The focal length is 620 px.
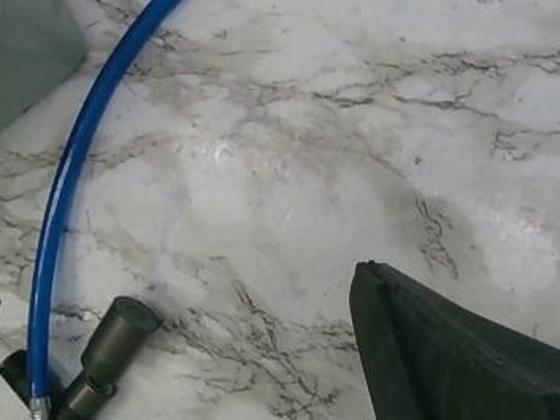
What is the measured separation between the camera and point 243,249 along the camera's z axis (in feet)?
1.104

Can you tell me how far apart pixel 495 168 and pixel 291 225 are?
0.102 meters

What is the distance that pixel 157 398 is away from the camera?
348 millimetres

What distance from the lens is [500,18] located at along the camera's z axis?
1.007 ft

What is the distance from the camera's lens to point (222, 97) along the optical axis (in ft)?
1.111

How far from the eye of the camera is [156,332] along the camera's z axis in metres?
0.348

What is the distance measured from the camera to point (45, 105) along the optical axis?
0.364 m

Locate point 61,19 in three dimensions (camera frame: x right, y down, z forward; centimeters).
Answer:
(-12.2, -10.6, 33.2)

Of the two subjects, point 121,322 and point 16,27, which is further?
point 121,322

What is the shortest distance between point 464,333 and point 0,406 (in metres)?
0.356

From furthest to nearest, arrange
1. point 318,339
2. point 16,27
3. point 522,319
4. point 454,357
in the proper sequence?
1. point 318,339
2. point 522,319
3. point 16,27
4. point 454,357

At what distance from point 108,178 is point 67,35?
8.4 cm

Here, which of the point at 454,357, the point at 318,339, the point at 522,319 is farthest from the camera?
the point at 318,339

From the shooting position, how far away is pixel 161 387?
1.140 feet

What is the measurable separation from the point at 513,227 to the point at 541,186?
2.3 cm

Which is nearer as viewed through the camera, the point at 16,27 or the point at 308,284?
the point at 16,27

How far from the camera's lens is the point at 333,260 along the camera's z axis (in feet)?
1.068

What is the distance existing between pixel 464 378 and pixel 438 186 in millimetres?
230

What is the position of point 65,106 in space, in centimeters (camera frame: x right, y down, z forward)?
(-12.9, -6.2, 36.1)

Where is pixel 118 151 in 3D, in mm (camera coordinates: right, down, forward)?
(-94, -34, 353)

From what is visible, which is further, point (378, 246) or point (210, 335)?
point (210, 335)

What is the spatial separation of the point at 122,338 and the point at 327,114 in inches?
6.18

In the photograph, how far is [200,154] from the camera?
1.121ft
